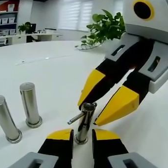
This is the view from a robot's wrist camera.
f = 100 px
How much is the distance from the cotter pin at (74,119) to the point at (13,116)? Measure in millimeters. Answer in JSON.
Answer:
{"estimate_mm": 119}
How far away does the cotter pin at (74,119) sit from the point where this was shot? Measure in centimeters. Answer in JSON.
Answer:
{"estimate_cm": 9.6}
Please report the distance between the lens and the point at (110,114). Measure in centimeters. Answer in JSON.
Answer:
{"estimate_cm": 9.1}
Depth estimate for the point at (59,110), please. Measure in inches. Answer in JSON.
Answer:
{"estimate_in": 7.0}
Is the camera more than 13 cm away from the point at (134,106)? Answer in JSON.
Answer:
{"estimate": false}
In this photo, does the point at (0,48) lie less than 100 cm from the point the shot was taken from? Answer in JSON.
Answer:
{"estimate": true}
